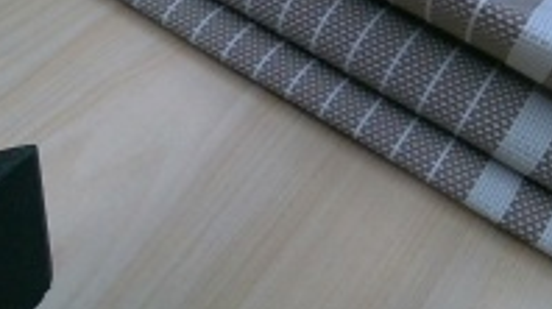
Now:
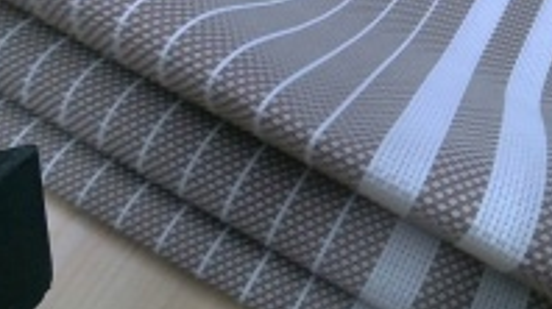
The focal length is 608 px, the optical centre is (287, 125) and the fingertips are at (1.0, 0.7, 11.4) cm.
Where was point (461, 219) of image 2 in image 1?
out of view
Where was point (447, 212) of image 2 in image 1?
out of view
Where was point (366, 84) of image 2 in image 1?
out of view
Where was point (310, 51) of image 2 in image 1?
out of view
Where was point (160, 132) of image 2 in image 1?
[333, 13]
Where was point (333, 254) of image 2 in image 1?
[476, 115]
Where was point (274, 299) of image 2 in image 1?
[420, 155]
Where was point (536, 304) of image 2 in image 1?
out of view
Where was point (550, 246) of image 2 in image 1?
out of view
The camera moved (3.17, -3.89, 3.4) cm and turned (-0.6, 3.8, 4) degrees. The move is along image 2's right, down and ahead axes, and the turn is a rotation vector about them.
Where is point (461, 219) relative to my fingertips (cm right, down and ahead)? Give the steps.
In image 1: out of view, so can't triangulate
Depth by eye: about 11.9 cm
Right of the camera = (x - centre x) * depth / focal length = (461 - 287) * 11.9 / 608 = 3.4 cm
Down from the camera = (y - centre y) * depth / focal length = (219 - 125) * 11.9 / 608 = 1.8 cm
Offset = (right, down, depth) - fingertips = (3.4, 1.8, 11.9) - (1.0, 0.7, 11.4) = (2.4, 1.1, 0.5) cm
Between the fingers? maybe
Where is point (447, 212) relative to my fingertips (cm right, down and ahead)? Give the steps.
In image 1: out of view, so can't triangulate
Depth by eye: about 11.9 cm
Right of the camera = (x - centre x) * depth / focal length = (447 - 287) * 11.9 / 608 = 3.1 cm
Down from the camera = (y - centre y) * depth / focal length = (212 - 125) * 11.9 / 608 = 1.7 cm
Offset = (right, down, depth) - fingertips = (3.1, 1.7, 11.9) - (1.0, 0.7, 11.4) = (2.1, 1.0, 0.5) cm
Between the fingers? maybe
